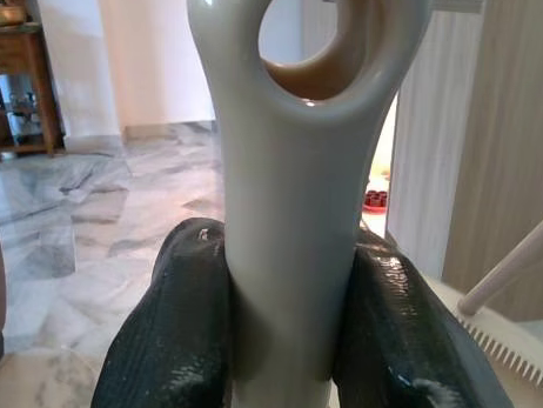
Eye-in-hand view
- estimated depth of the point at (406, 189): 52 inches
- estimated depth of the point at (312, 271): 3 inches
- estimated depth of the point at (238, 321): 3 inches
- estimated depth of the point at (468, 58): 38 inches
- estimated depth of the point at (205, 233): 3 inches
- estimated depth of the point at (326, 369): 3 inches
